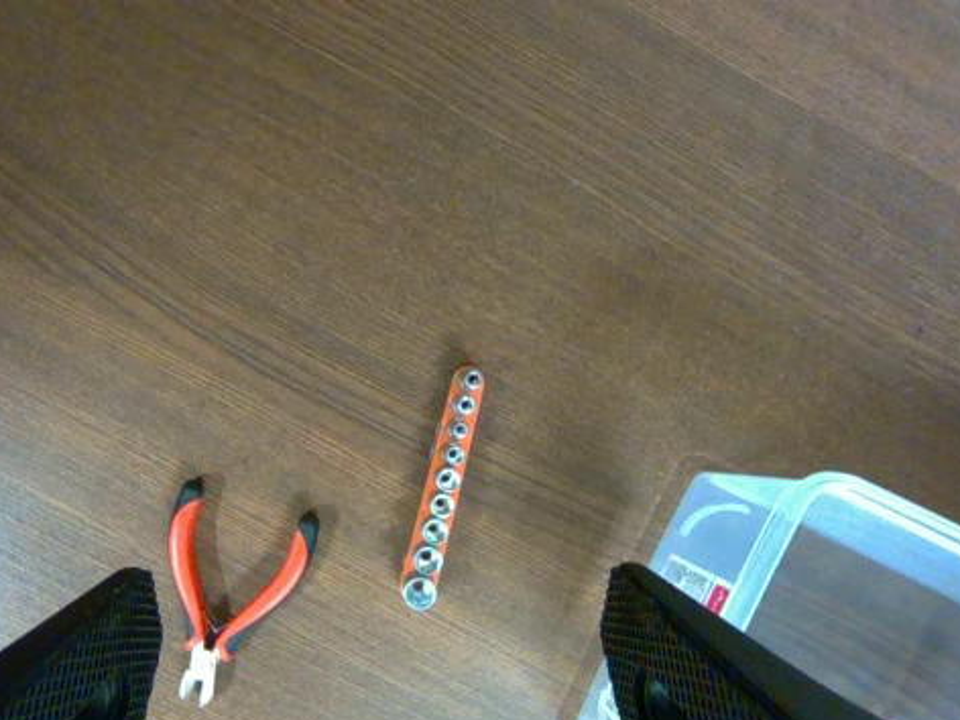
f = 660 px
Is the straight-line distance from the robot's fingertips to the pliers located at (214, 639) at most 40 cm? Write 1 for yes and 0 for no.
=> 1
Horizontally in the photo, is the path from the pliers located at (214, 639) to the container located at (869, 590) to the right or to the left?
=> right
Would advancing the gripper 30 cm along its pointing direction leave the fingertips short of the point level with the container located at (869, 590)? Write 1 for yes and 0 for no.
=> 0
